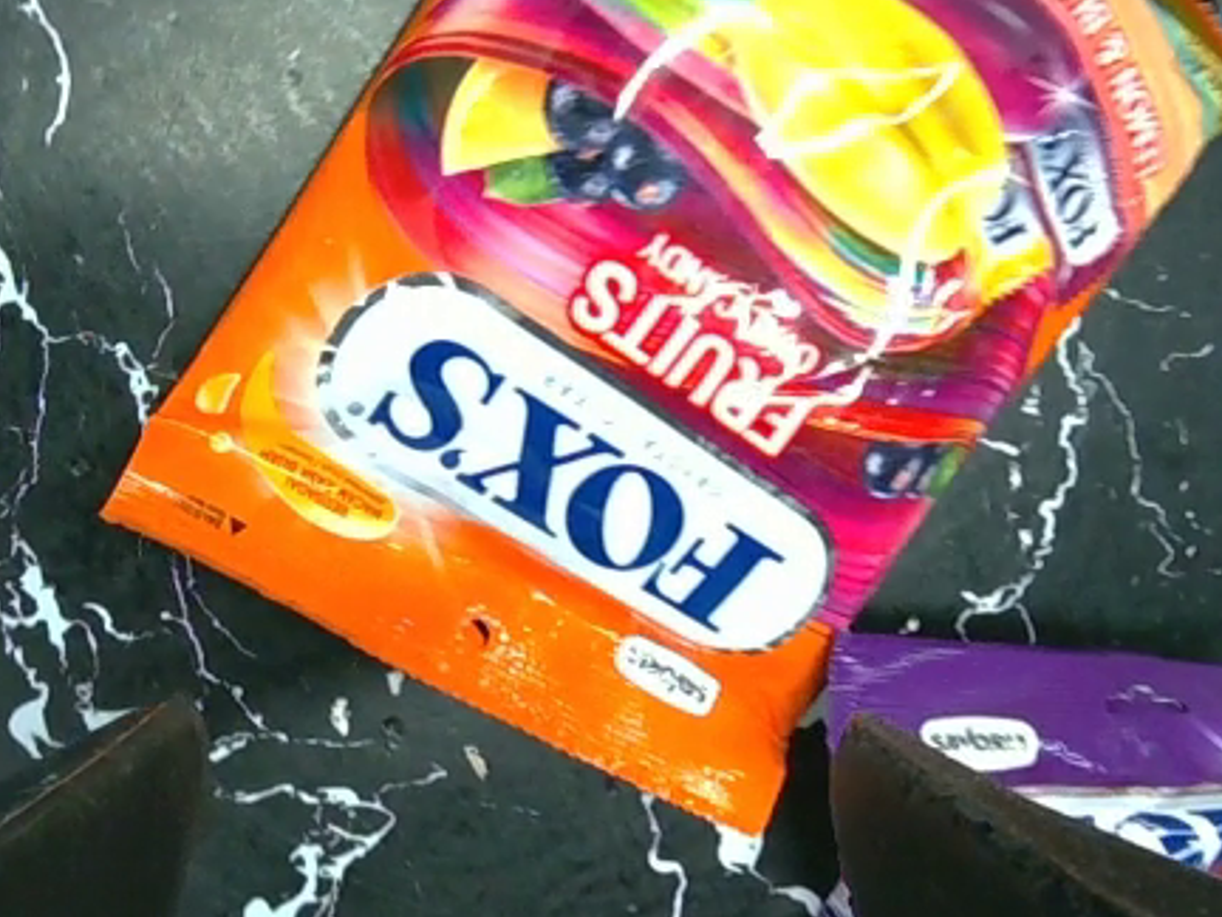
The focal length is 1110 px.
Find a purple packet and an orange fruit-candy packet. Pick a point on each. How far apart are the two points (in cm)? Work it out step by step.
Purple packet: at (1189, 759), depth ≈ 21.8 cm
Orange fruit-candy packet: at (694, 233), depth ≈ 17.0 cm
Offset in the image plane ≈ 13.7 cm
Depth offset = 21.8 - 17.0 = 4.8 cm
Distance = √(offset in the image plane² + depth offset²) = √(13.7² + 4.8²) = 14.5 cm
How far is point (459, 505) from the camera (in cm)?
18.7
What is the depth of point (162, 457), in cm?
17.2
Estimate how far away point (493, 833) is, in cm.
22.2
